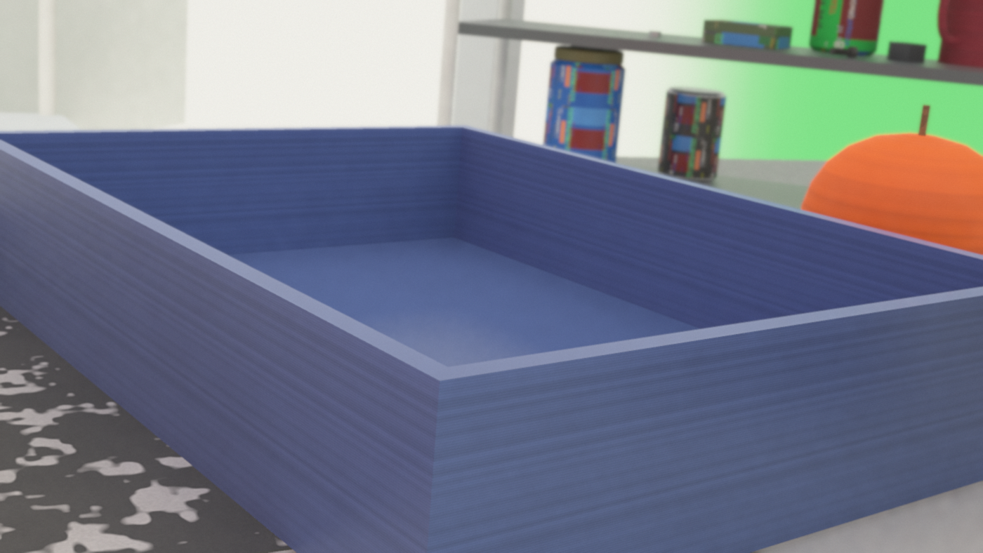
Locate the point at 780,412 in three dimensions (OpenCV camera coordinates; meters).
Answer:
(0.057, 0.027, 0.253)

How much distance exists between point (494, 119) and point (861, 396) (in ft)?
4.819

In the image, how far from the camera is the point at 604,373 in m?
0.221

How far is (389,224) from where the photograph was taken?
0.494 meters

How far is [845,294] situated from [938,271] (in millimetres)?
31

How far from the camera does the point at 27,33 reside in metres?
4.408

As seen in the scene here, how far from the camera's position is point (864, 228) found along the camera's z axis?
0.358m

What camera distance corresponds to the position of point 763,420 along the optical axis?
25.0 centimetres

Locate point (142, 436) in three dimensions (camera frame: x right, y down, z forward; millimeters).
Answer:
(-80, 36, 292)

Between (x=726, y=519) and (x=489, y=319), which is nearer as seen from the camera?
(x=726, y=519)

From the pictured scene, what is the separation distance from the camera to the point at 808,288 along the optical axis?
37.3cm

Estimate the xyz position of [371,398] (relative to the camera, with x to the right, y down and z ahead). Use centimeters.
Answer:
(-2.0, 2.1, 21.6)

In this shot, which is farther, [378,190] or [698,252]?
[378,190]

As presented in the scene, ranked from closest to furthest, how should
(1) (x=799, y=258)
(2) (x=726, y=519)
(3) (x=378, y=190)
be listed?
(2) (x=726, y=519) < (1) (x=799, y=258) < (3) (x=378, y=190)

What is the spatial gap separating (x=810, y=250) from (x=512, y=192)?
0.140 meters

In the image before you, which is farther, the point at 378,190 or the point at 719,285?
the point at 378,190

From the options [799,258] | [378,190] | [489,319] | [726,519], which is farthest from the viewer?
[378,190]

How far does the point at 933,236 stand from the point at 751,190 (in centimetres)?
116.4

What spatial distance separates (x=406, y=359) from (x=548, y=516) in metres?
0.039

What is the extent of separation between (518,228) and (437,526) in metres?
0.281

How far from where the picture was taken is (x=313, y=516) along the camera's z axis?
23.6cm

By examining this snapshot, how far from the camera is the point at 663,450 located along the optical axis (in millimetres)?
235

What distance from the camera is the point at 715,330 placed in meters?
0.241
